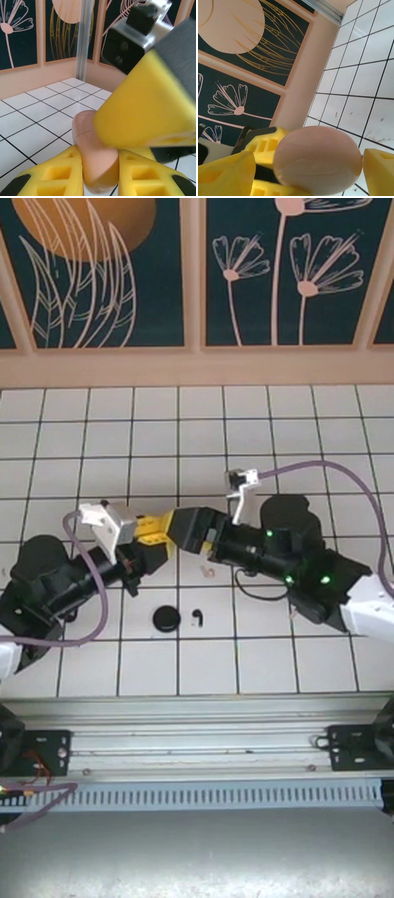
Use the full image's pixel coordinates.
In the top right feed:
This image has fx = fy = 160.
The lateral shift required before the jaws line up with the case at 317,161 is 4 millimeters right.
